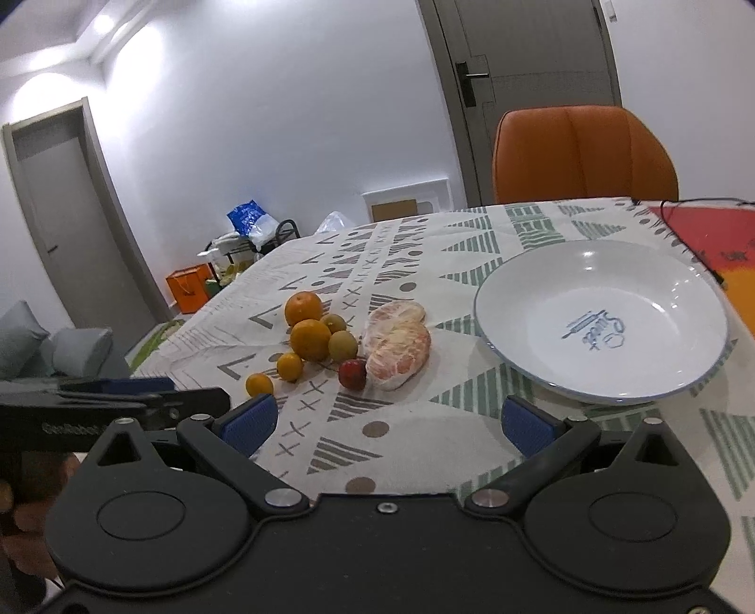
(1) Suppose the arm on whichever side of the frame is closer handles the plate @ 510,330. Is that the right-side arm?
Solution: yes
(2) Which image half, left or right, should the arm drop a lid in so it shares a side with the part of the plate @ 510,330?
Solution: right
